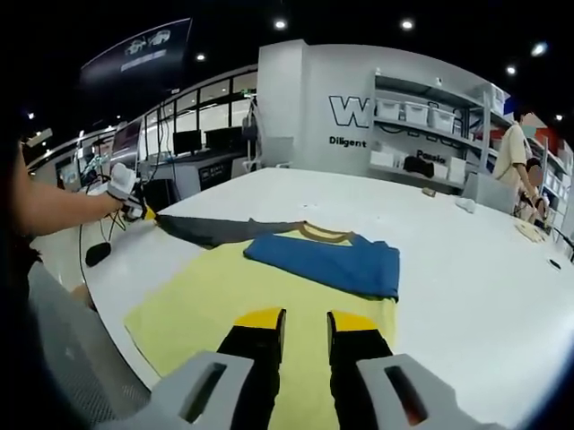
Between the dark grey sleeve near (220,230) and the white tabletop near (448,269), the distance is 531 millimeters.
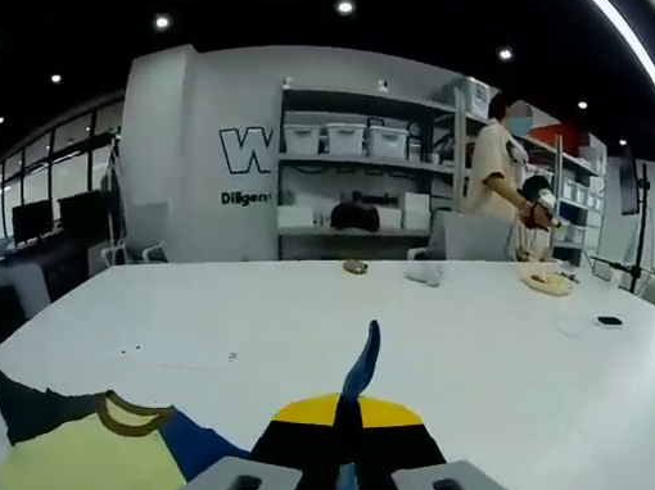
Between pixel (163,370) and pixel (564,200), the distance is 3597 millimeters.
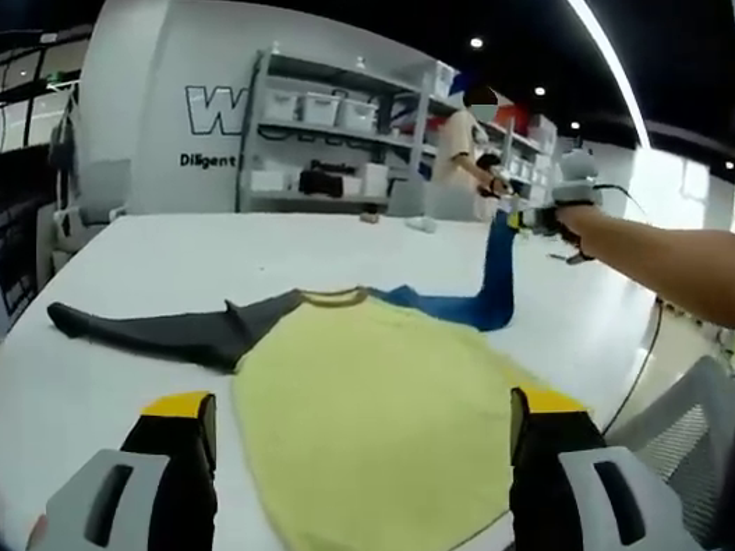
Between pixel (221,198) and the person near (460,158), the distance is 2032 millimeters.
